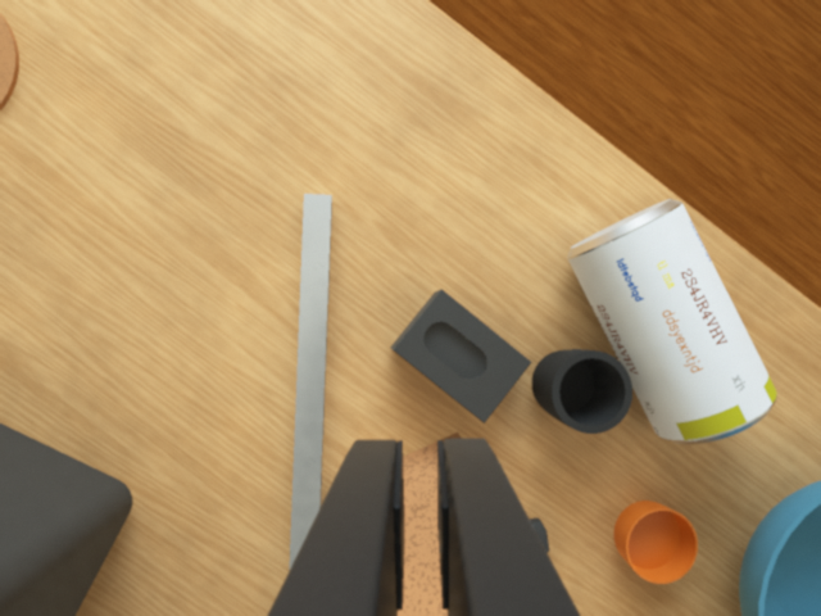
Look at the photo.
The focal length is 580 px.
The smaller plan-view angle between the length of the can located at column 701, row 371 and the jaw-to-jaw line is 64 degrees.
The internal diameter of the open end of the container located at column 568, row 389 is 4 centimeters.
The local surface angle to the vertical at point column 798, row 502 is 15 degrees.
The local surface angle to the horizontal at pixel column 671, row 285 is 9 degrees.
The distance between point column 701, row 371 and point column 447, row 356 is 13 centimeters.
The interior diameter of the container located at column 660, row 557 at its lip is 4 centimeters.
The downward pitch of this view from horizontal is 85 degrees.
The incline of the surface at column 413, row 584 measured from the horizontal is 58 degrees.
